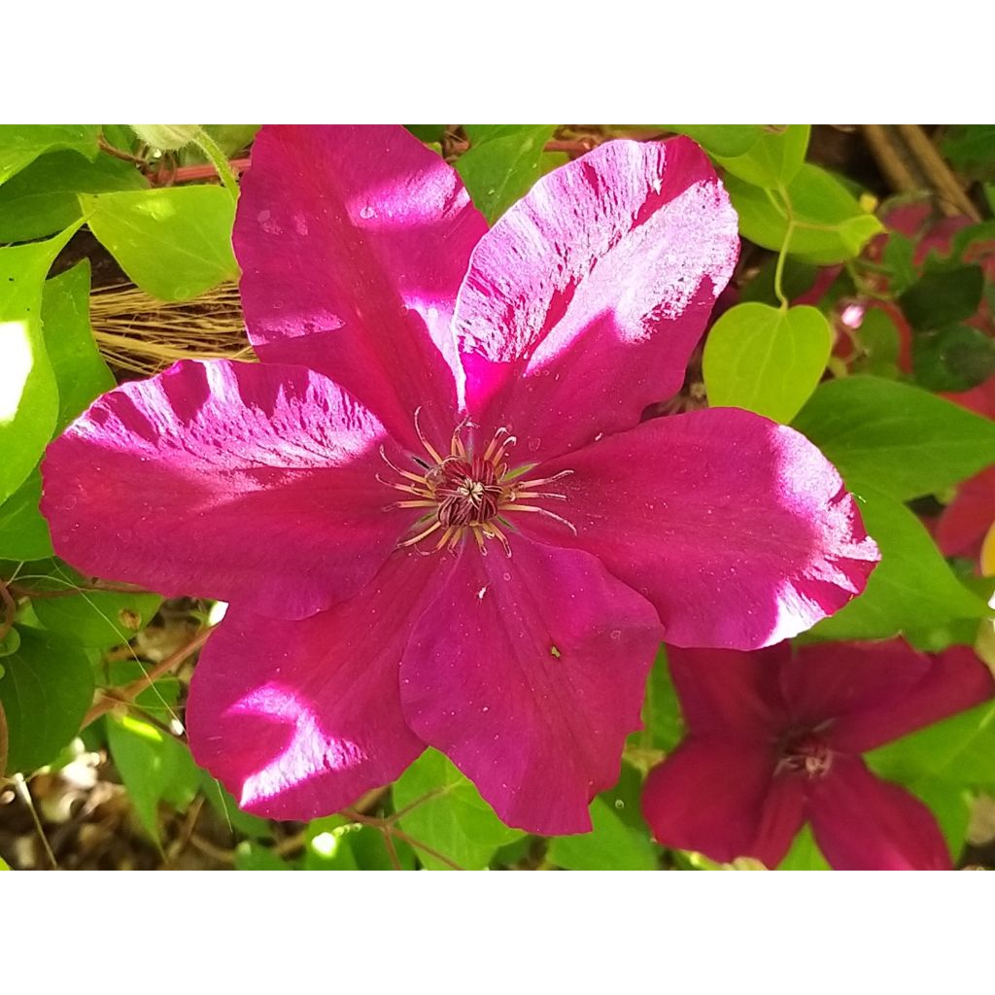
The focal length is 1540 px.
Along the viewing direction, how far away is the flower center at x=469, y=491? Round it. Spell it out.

Twenty-six centimetres

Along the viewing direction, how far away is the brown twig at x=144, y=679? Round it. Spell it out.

Twenty-eight centimetres

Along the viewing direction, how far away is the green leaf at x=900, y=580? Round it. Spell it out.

Twenty-eight centimetres

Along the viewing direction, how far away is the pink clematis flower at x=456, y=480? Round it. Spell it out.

Twenty-six centimetres

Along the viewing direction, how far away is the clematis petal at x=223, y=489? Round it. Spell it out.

Twenty-four centimetres

